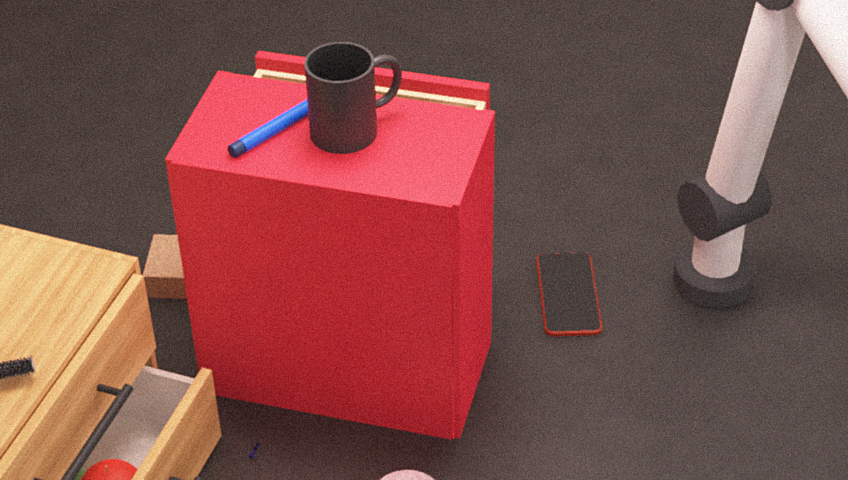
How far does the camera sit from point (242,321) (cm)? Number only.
186

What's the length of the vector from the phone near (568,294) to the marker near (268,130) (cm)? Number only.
51

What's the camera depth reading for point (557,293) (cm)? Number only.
207

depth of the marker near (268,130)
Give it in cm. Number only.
174

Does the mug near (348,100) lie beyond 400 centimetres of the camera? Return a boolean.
False

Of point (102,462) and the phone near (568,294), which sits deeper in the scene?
phone near (568,294)

